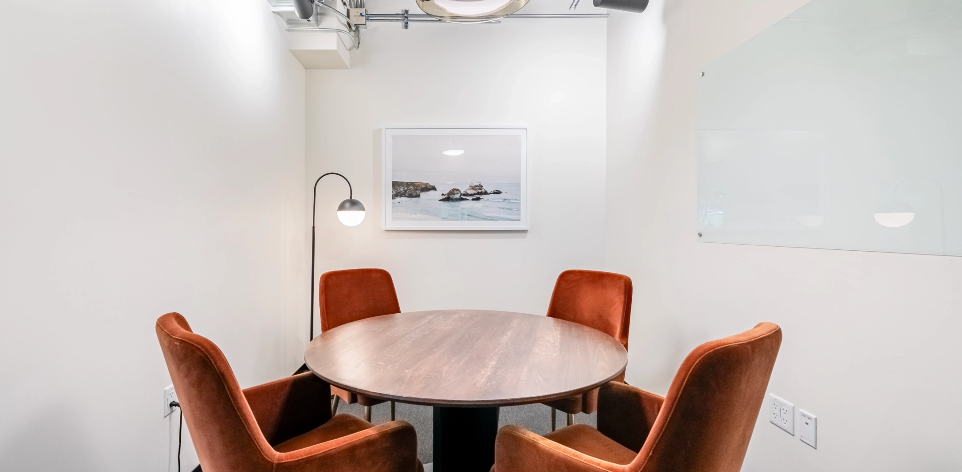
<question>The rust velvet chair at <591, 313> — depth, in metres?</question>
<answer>Estimated at 2.266 m.</answer>
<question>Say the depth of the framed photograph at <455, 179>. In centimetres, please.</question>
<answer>Looks like 313.1 cm.</answer>
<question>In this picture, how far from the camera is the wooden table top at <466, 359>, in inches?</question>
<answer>Roughly 60.8 in.</answer>
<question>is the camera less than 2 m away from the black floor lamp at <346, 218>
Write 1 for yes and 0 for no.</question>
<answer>0</answer>
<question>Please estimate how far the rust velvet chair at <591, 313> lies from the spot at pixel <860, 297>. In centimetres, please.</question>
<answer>They're about 107.2 cm apart.</answer>
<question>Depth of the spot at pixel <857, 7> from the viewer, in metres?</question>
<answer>It's 1.462 m away.</answer>
